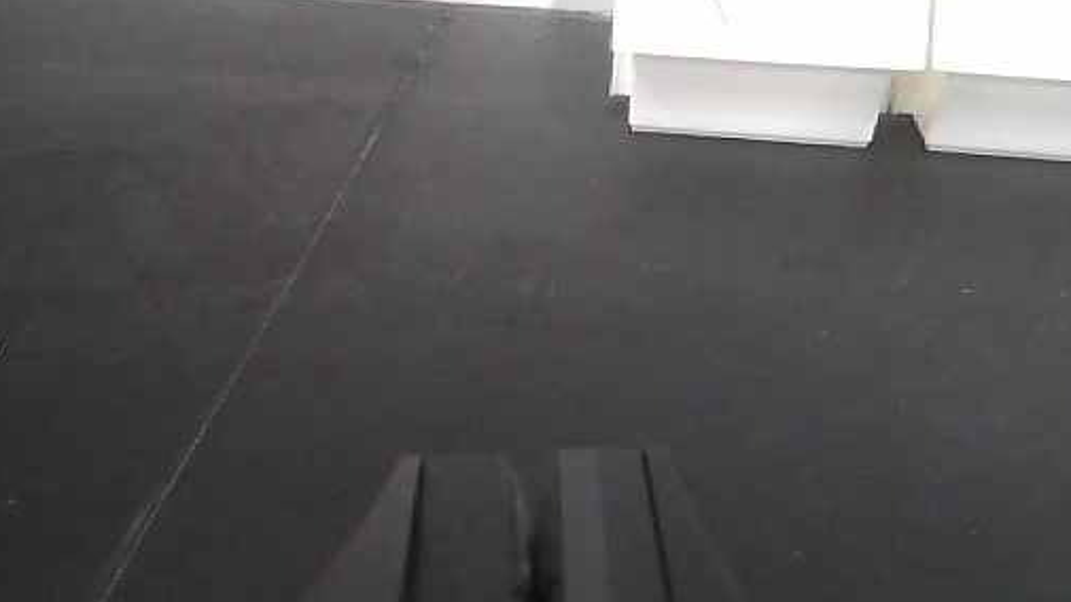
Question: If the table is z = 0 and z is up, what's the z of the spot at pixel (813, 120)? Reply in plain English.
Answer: Its height is 15 millimeters.

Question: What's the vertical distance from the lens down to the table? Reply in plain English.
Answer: It's 237 millimeters up.

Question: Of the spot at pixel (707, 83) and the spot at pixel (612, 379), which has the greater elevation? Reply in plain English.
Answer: It's the spot at pixel (707, 83).

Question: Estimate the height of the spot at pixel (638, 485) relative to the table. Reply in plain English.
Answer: Its height is 165 millimeters.

